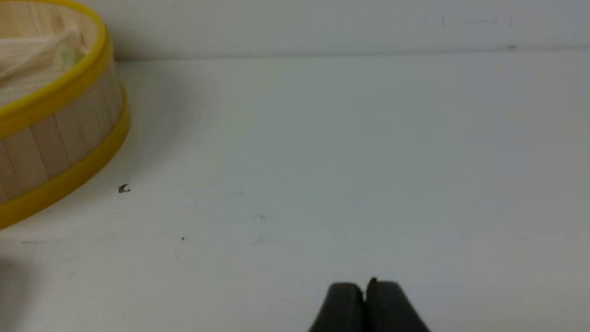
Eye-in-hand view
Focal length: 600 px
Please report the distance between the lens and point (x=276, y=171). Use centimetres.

About 41.0 cm.

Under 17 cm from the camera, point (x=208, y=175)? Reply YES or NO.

NO.

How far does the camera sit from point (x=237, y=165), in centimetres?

About 41.8 cm.

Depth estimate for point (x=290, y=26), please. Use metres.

About 0.535 m.

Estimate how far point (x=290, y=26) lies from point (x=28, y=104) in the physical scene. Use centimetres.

About 25.2 cm.

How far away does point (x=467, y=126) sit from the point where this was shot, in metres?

About 0.439 m.

